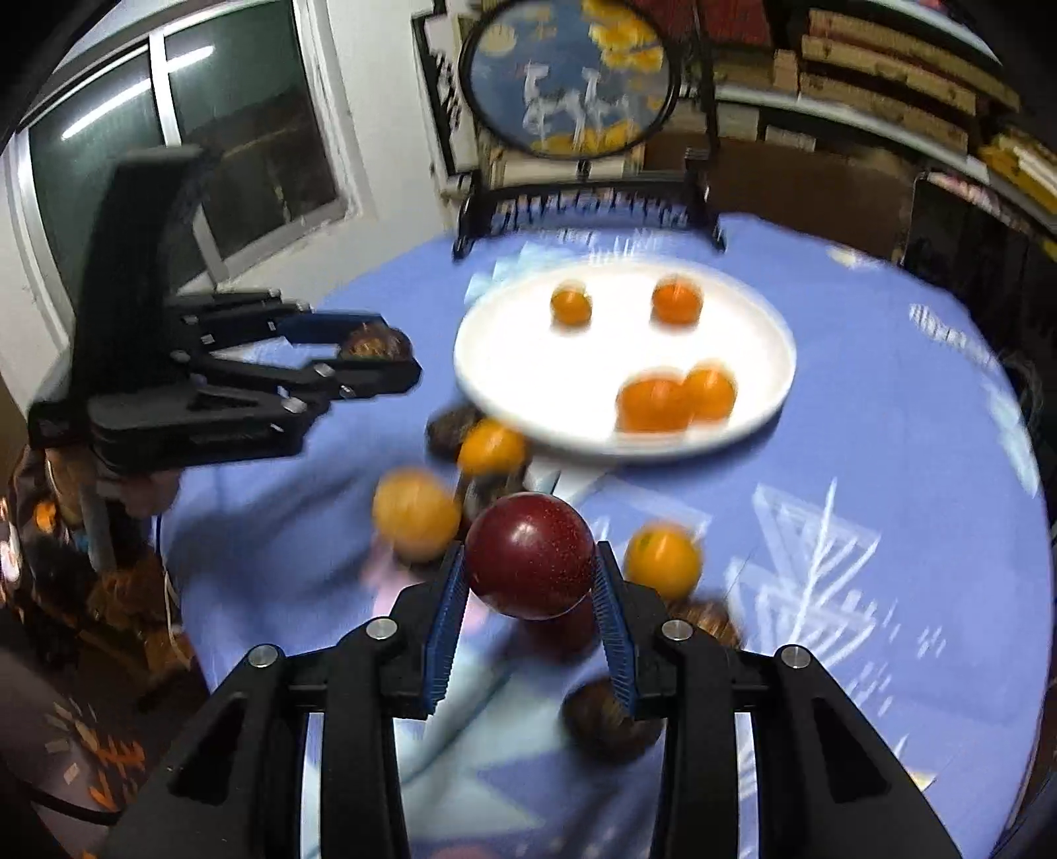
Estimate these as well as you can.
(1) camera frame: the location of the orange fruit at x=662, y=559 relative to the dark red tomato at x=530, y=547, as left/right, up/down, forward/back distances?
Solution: Right: 5.5 cm, down: 2.1 cm and forward: 5.7 cm
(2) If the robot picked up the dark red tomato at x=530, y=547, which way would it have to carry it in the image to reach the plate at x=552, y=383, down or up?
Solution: Up
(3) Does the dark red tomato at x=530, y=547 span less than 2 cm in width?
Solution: No
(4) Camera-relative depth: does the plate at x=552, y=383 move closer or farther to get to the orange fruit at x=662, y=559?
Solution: Closer
